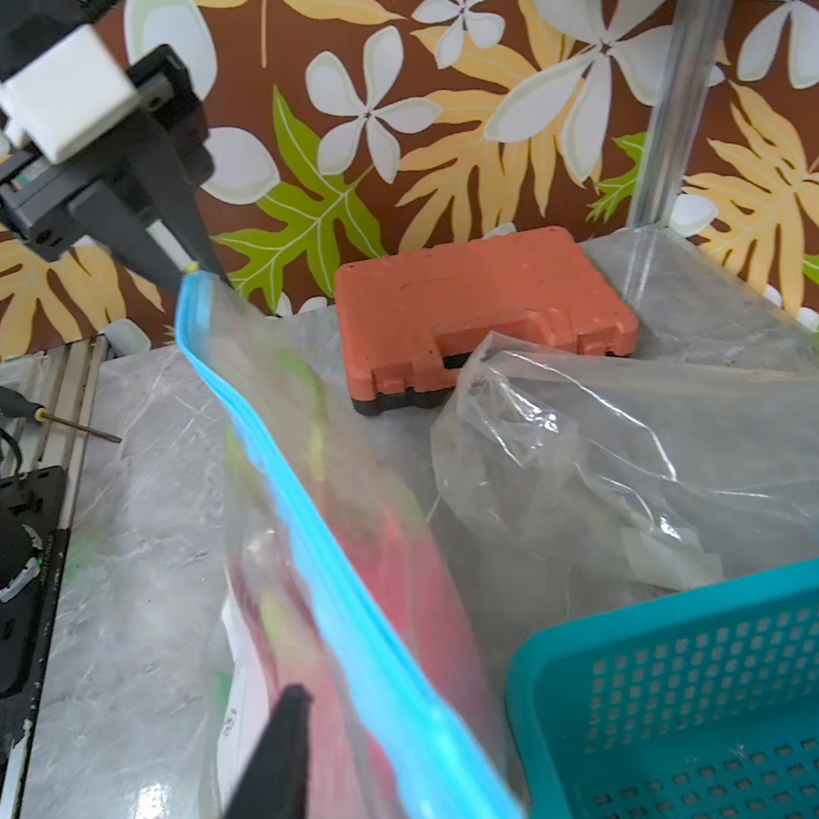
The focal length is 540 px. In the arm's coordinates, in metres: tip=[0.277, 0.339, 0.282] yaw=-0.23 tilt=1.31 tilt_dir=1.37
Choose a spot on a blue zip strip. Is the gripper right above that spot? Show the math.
Blue zip strip: at (457, 800)
Where the gripper would land: (352, 714)
Gap right in the picture ≈ 0.015 m
Gap up in the picture ≈ -0.017 m
Picture right, in the arm's axes = (cos(yaw), sin(yaw)) = (cos(-0.23), sin(-0.23)) = (0.974, -0.228)
Picture up, in the arm's axes = (-sin(yaw), cos(yaw)) = (0.228, 0.974)
Move = gap right · picture right + gap up · picture up = 0.015 · (0.974, -0.228) + (-0.017) · (0.228, 0.974) = (0.011, -0.020) m
Target = tip + move = (0.277, 0.339) + (0.011, -0.020) = (0.288, 0.319) m
Distance to move = √(0.011² + (-0.020)²) = 0.023 m
Lined up (within 0.02 m)? 0.023 ≥ 0.02, so no
